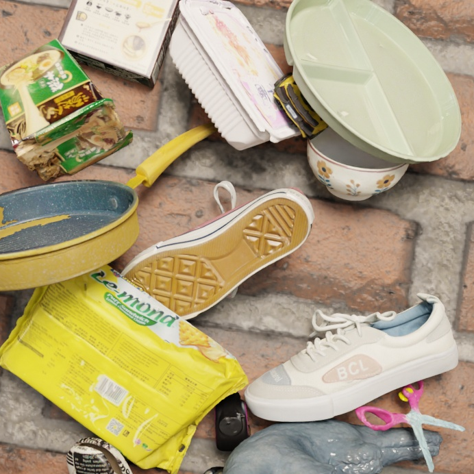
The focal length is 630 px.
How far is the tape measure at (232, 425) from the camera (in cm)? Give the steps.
Opposite edges: (229, 395), (232, 450)
True size parallel to the image plane ~ 6.1 cm
Apparent size = sqrt((232 - 229)**2 + (450 - 395)**2) = 55 px
Depth = focal length * true size / apparent size = 630 * 6.1 / 55 = 69.9 cm
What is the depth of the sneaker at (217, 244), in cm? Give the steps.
Opposite edges: (164, 305), (295, 189)
True size parallel to the image plane ~ 19.2 cm
Apparent size = sqrt((295 - 164)**2 + (305 - 189)**2) = 175 px
Depth = focal length * true size / apparent size = 630 * 19.2 / 175 = 69.1 cm
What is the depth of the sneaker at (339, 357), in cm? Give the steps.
Opposite edges: (244, 394), (447, 318)
True size parallel to the image plane ~ 23.5 cm
Apparent size = sqrt((447 - 244)**2 + (394 - 318)**2) = 217 px
Depth = focal length * true size / apparent size = 630 * 23.5 / 217 = 68.2 cm
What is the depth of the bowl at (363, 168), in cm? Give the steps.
Opposite edges: (308, 141), (397, 182)
True size parallel to the image plane ~ 11.0 cm
Apparent size = sqrt((397 - 308)**2 + (182 - 141)**2) = 98 px
Depth = focal length * true size / apparent size = 630 * 11.0 / 98 = 70.7 cm
